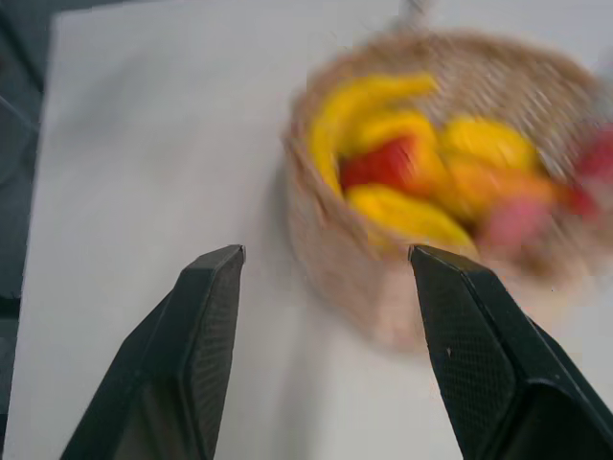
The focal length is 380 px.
Measured from the camera, the point at (320, 150) is 231 millimetres away.
The distance from the point at (320, 150) to the point at (355, 133) is 52 millimetres.
The point at (355, 133) sits 270 millimetres from the camera.
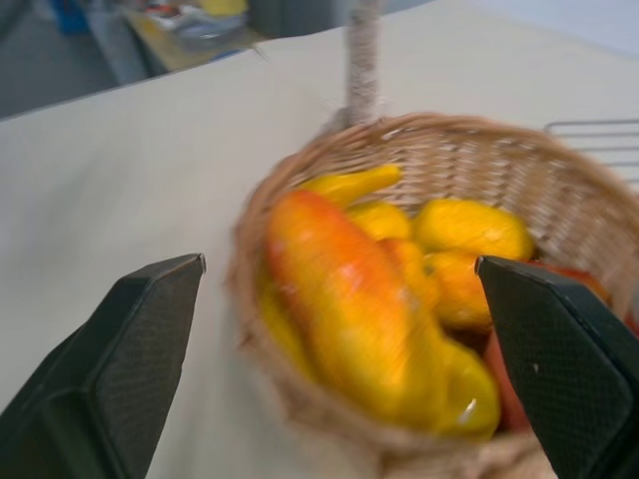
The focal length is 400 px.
Measured from the camera, the point at (368, 330) is 143 millimetres away.
The distance from the point at (318, 248) to the point at (354, 378) is 55 millimetres.
The point at (298, 202) sits 187 millimetres from the camera.
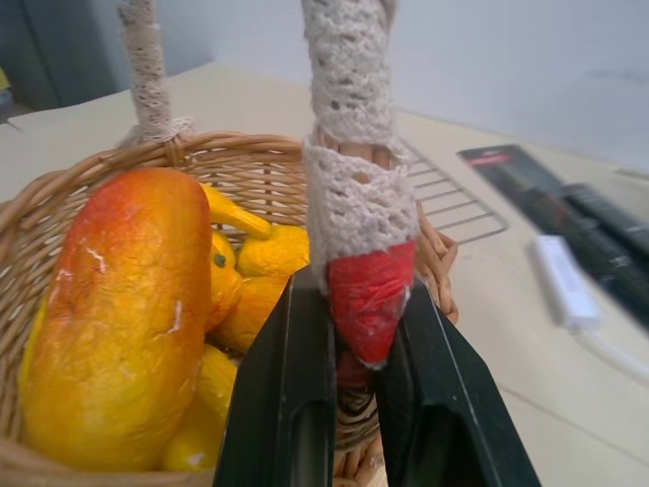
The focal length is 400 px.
Measured from the camera, the point at (128, 333) is 118 millimetres away.
The distance from the point at (187, 308) to the point at (25, 468) is 57 millimetres.
The point at (25, 468) sits 102 millimetres from the camera.
